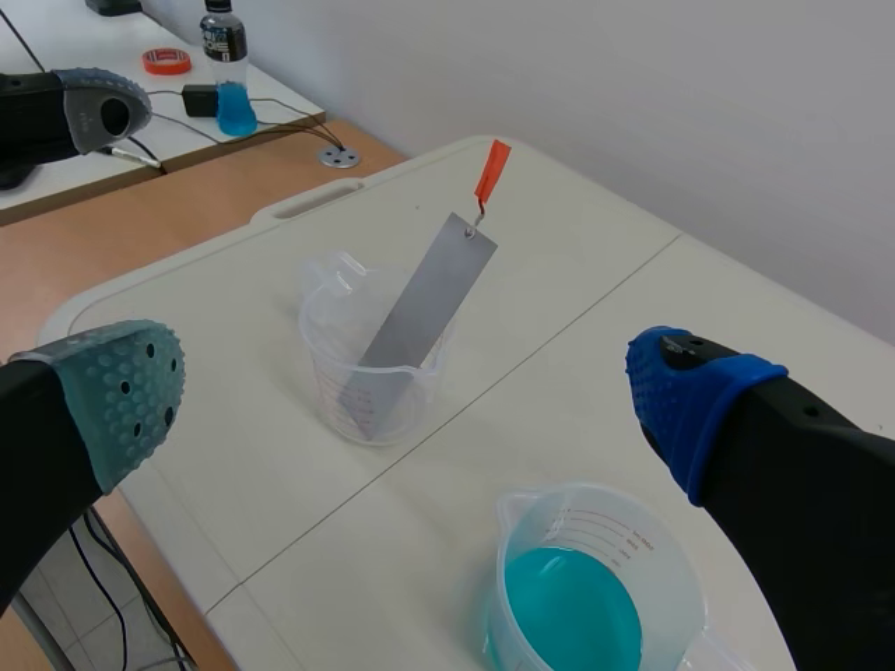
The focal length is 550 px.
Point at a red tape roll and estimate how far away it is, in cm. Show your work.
Location: (165, 59)
Edges: (141, 62), (190, 62)
Size in the image = 190 − 141 = 49 px
Actual size ≈ 9.5 cm
Distance from the camera = focal length × actual size / size in the image = 550 × 9.5 / 49 = 106.6 cm
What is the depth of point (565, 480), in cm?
36.0
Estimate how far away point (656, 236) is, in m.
0.56
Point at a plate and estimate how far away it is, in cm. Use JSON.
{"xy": [423, 294], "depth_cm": 34.3}
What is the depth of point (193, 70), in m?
1.13
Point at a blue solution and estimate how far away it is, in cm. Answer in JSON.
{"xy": [581, 594], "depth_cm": 29.3}
